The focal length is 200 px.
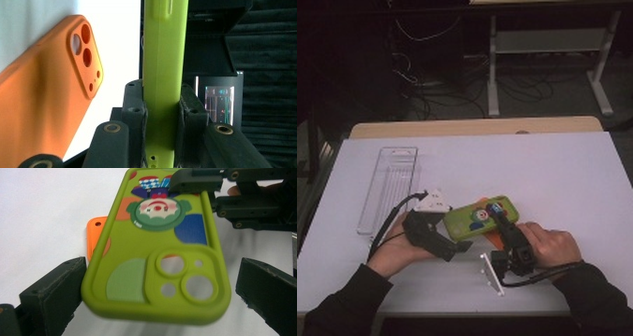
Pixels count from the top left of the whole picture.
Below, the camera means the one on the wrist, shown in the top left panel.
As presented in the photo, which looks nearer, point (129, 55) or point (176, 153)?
point (176, 153)

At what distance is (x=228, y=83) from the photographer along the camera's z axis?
1.365 meters

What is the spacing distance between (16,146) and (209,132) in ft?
0.313

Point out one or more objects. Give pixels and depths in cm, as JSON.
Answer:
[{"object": "orange phone case", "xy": [17, 109], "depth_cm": 10.1}]

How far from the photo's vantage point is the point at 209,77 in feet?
4.498

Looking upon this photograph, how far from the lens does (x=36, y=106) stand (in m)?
0.115

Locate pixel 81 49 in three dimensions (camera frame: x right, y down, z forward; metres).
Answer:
(-0.056, -0.029, 0.164)

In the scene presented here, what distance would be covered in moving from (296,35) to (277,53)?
221 millimetres

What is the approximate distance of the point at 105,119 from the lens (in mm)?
254

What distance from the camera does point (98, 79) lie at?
19.9cm

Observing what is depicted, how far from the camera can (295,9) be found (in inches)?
76.59

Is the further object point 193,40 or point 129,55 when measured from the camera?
point 193,40

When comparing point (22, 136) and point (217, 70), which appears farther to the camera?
point (217, 70)

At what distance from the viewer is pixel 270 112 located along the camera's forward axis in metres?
2.104

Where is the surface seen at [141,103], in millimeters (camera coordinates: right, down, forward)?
(-3, 8, 81)

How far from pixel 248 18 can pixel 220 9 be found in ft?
3.400

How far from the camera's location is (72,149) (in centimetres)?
17.8

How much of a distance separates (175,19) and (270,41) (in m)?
2.278
